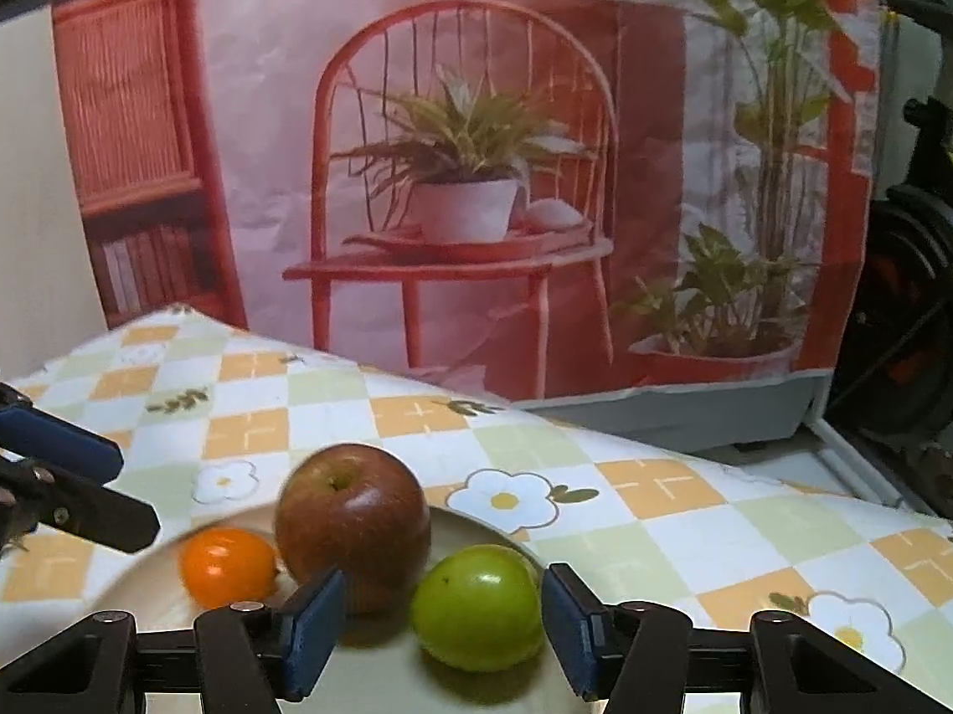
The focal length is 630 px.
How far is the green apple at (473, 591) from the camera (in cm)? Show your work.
True size ≈ 4.4 cm
Opposite edges: (470, 546), (480, 672)
Size in the image = √((480 − 470)² + (672 − 546)²) = 126 px
Depth = focal length × true size / size in the image = 630 × 4.4 / 126 = 22.0 cm
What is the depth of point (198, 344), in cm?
52.4
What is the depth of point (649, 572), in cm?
26.4
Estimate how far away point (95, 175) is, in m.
0.689
